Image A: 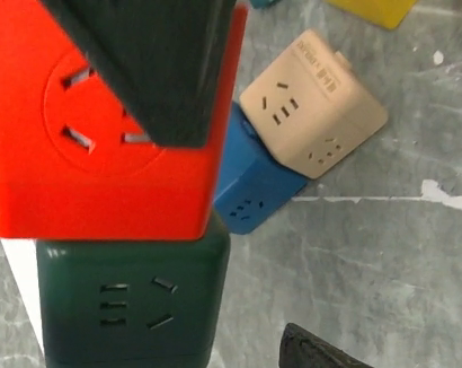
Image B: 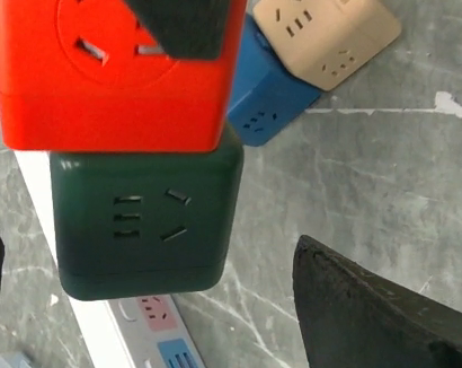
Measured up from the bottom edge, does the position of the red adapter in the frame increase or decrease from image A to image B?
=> increase
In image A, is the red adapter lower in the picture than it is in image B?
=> yes
